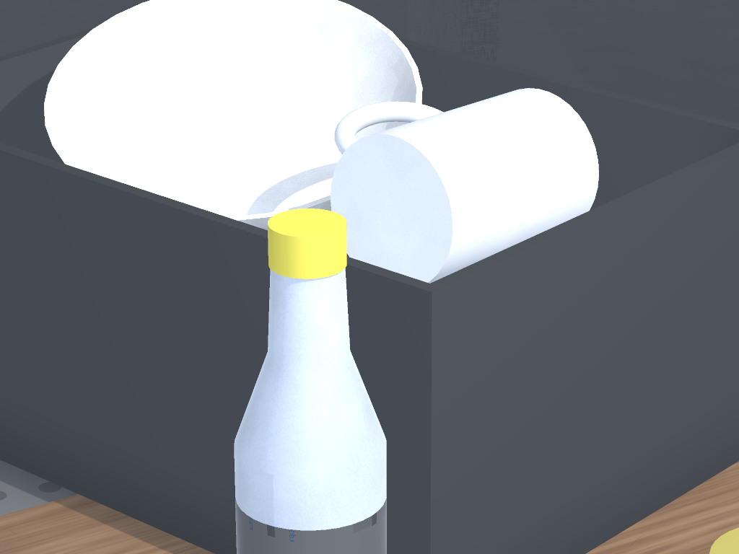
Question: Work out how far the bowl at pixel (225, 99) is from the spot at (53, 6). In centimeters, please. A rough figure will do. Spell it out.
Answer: Two hundred eighty-seven centimetres.

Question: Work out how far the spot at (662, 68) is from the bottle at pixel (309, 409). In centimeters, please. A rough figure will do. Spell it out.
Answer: Two hundred ninety-four centimetres.

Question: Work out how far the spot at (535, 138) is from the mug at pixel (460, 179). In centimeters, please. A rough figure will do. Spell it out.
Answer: Six centimetres.

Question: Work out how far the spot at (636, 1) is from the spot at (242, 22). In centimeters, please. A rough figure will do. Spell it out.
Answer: Two hundred eighty-eight centimetres.

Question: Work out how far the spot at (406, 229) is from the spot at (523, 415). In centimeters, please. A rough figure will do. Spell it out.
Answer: Ten centimetres.

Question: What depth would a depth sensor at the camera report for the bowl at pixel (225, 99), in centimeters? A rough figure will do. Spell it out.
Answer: One hundred thirty-eight centimetres.

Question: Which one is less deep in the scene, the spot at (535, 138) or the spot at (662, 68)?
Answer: The spot at (535, 138).

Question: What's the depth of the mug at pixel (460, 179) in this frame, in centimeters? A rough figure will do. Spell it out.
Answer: One hundred eighteen centimetres.

